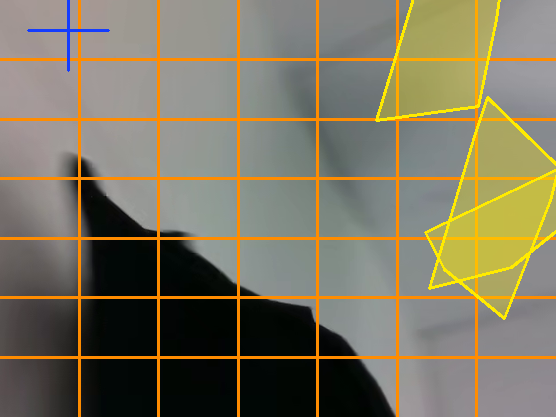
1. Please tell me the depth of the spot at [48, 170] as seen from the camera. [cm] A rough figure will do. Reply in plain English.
From the viewpoint of this photo, the spot at [48, 170] is 31 cm away.
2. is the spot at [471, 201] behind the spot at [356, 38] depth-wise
yes
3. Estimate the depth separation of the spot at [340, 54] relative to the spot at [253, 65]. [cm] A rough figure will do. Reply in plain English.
Subtracting the depth of the spot at [253, 65] from that of the spot at [340, 54] gives 18 cm.
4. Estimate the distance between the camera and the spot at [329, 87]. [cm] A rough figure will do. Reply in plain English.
The image puts the spot at [329, 87] at a depth of 96 cm.
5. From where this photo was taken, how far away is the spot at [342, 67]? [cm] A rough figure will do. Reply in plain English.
The distance from the camera to the spot at [342, 67] is 94 cm.
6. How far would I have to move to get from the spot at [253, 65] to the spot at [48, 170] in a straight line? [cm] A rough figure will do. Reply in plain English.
Measured point to point, the spot at [253, 65] and the spot at [48, 170] are 47 cm apart.
